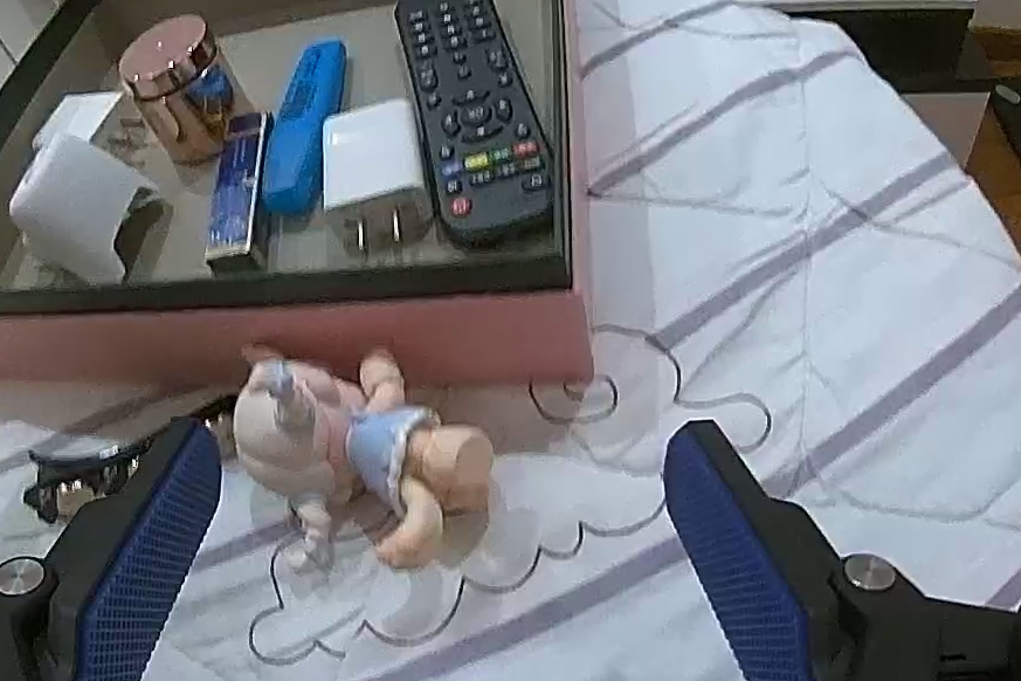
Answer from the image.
With an aperture of 5.2 centimetres, is the gripper too narrow for the white charger block seen at (377,200)? (yes/no) Answer: no
Relative to the black remote control seen at (487,148), how far left/right, up/down and forward/back is the white charger block seen at (377,200), using the camera's directions? Give it in cm. Use signs: + is right and up and forward. Answer: [-3.9, -2.0, -1.0]
